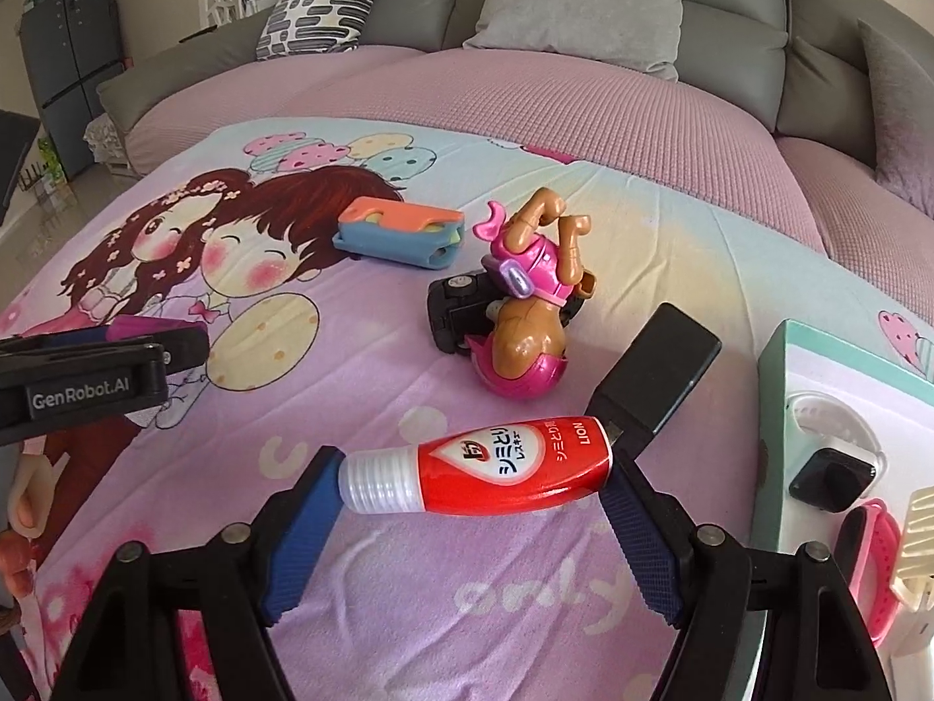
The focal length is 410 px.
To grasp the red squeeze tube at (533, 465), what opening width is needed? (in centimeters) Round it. Approx. 2 cm.
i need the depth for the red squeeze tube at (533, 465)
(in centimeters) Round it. Approx. 10 cm.
